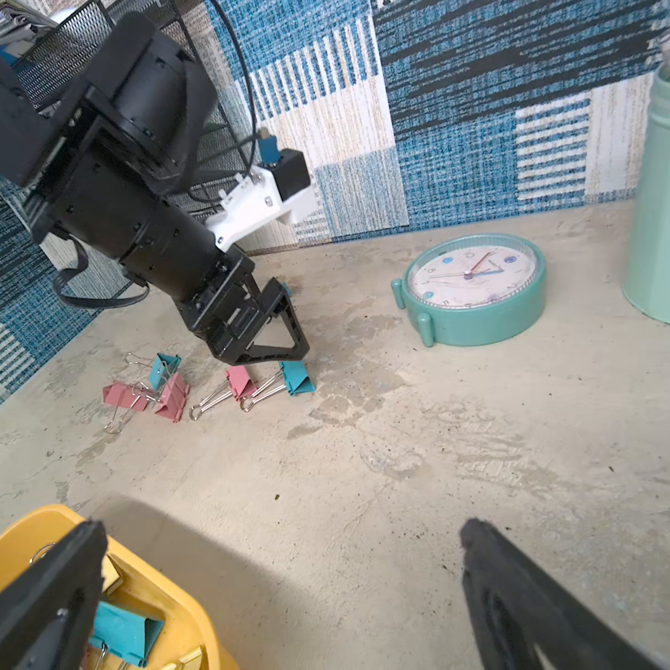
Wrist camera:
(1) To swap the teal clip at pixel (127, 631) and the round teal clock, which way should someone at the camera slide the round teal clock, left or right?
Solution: Left.
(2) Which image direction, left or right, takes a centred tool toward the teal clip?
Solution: Left.
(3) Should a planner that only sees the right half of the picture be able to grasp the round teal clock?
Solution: Yes.
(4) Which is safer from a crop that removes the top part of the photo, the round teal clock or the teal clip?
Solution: The teal clip.
